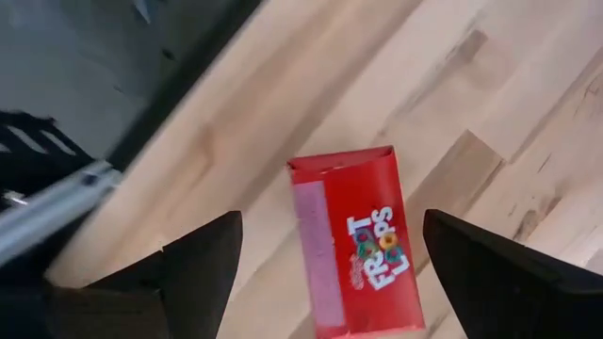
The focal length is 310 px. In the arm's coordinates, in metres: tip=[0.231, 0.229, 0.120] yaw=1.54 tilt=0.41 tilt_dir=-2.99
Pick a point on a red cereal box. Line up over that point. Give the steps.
Red cereal box: at (356, 242)
Where the gripper would land: (337, 222)
Gap right in the picture ≈ 0.006 m
Gap up in the picture ≈ -0.007 m
Picture right, in the arm's axes = (cos(yaw), sin(yaw)) = (cos(1.54), sin(1.54)) = (0.031, 1.000)
Picture up, in the arm's axes = (-sin(yaw), cos(yaw)) = (-1.000, 0.031)
Move = gap right × picture right + gap up × picture up = 0.006 × (0.031, 1.000) + (-0.007) × (-1.000, 0.031) = (0.007, 0.006) m
New position = tip + move = (0.231, 0.229) + (0.007, 0.006) = (0.238, 0.235) m
Distance to move = √(0.007² + 0.006²) = 0.009 m
Lined up before the move (within 0.02 m)? 0.009 < 0.02, so yes
